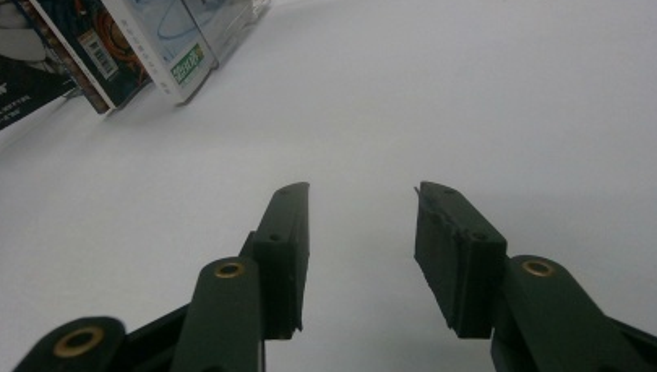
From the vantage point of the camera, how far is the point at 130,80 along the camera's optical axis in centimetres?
34.8

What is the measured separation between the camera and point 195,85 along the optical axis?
312 mm

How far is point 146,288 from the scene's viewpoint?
0.181 m

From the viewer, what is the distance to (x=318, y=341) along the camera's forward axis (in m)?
0.136

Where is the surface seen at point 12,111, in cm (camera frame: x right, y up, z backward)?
(-32.4, 7.7, -36.3)

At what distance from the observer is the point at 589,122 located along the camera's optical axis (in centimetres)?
16.3

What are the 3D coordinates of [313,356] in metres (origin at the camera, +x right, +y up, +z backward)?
(-0.006, -0.064, -0.133)

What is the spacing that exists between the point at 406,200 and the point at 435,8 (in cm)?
19.5

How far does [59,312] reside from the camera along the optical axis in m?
0.189

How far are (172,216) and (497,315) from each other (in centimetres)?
19.1

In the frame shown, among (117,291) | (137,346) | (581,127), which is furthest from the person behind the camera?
(117,291)

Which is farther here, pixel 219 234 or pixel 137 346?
pixel 219 234

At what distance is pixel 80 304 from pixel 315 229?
0.441ft

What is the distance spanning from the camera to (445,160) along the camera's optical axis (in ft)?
0.577

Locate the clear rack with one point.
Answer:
(227,20)

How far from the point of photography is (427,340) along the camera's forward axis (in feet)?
0.407

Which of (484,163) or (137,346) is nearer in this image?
(137,346)

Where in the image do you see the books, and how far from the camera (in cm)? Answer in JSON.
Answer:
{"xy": [111, 49], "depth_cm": 32.5}

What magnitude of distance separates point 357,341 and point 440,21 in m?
0.241
